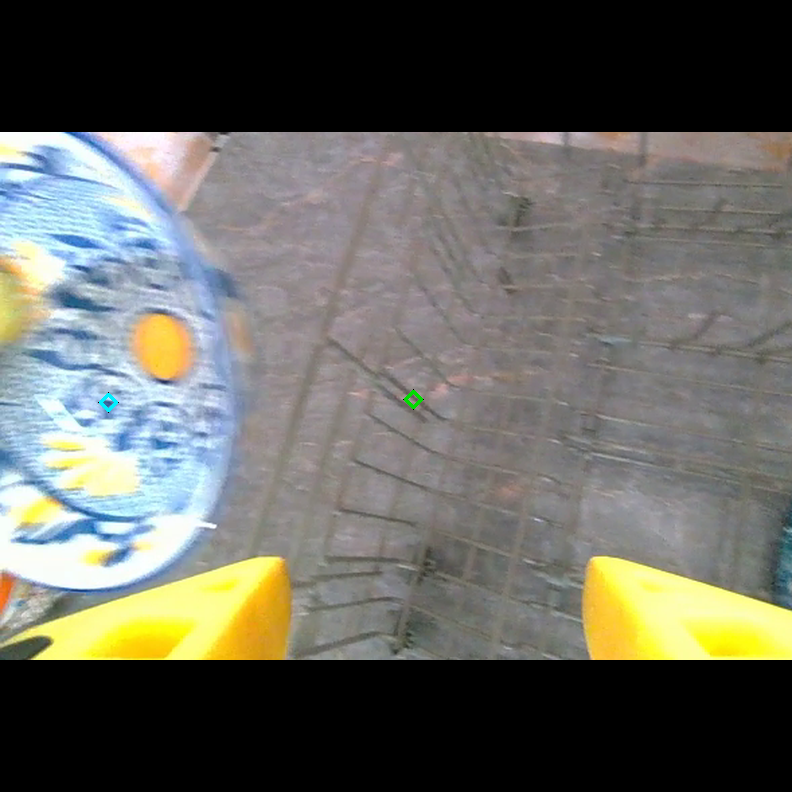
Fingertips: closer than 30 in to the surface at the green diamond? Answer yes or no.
yes

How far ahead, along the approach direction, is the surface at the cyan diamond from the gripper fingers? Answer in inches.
3.4 in

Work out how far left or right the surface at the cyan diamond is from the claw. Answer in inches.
4.3 in left

